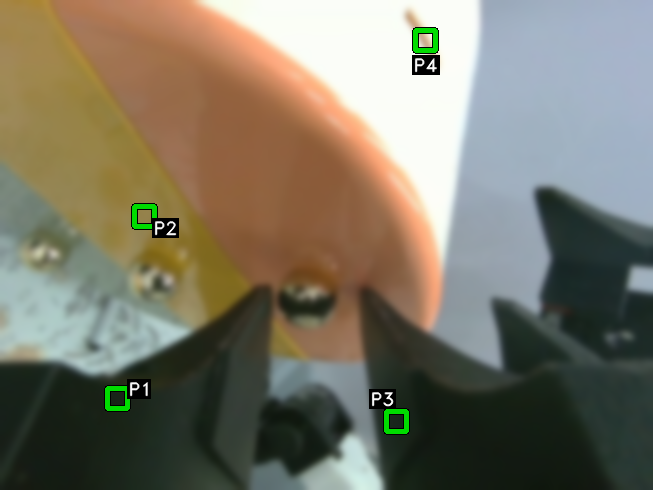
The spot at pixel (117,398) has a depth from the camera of 42 millimetres.
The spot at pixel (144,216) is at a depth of 160 millimetres.
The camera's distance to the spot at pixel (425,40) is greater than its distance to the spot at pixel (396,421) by 51 millimetres.
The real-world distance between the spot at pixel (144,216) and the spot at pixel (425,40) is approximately 123 millimetres.
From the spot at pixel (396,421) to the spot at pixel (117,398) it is 58 millimetres.
